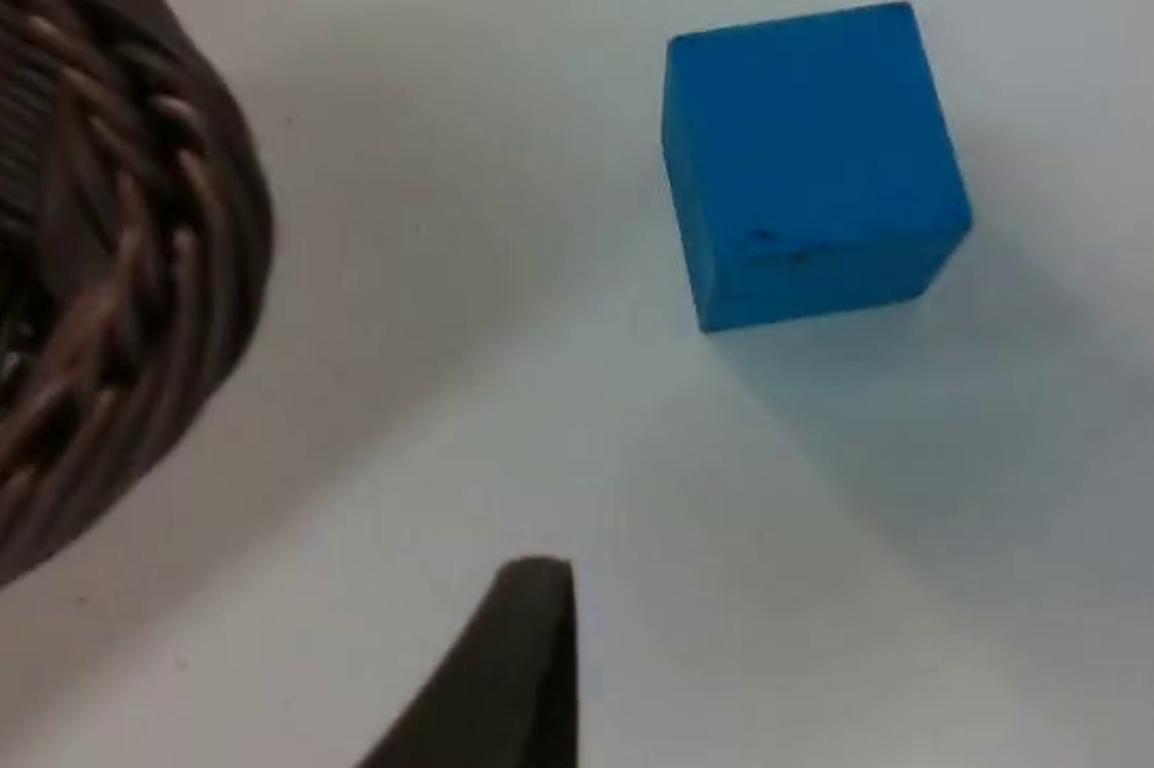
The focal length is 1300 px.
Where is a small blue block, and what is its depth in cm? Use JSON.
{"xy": [812, 159], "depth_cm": 25.5}
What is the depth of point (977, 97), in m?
0.330
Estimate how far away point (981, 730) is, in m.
0.274
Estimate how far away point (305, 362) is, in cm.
29.5
